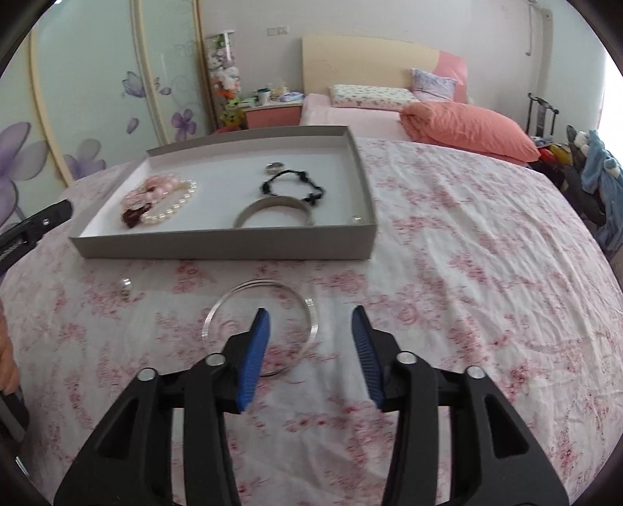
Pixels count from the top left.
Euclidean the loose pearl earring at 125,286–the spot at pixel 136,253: 4cm
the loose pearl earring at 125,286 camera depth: 16cm
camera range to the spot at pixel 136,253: 18cm
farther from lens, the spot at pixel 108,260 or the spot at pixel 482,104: The spot at pixel 482,104
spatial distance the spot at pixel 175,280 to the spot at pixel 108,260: 11cm
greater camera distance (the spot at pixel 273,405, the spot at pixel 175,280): The spot at pixel 175,280
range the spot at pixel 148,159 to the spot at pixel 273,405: 40cm
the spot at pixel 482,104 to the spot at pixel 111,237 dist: 286cm
